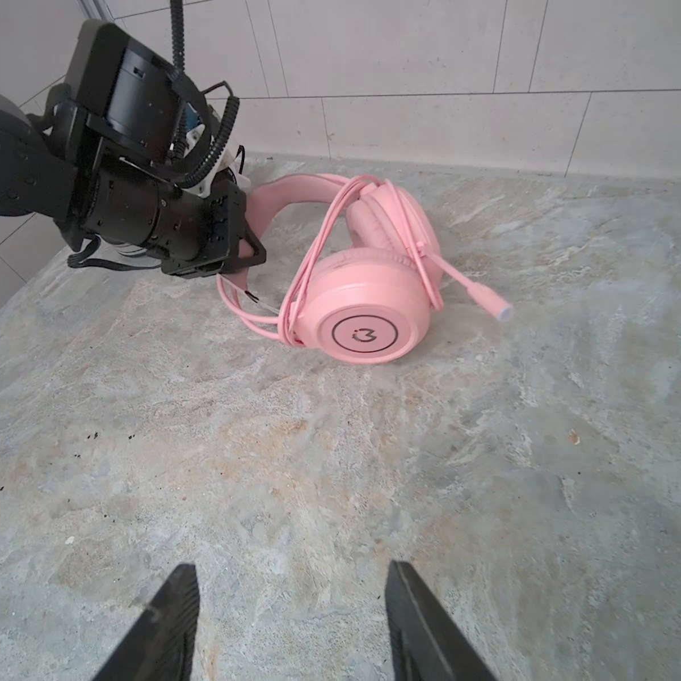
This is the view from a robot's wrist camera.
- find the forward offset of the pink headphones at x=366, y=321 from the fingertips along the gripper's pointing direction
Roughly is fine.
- 0.22 meters
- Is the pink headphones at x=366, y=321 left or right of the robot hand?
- right
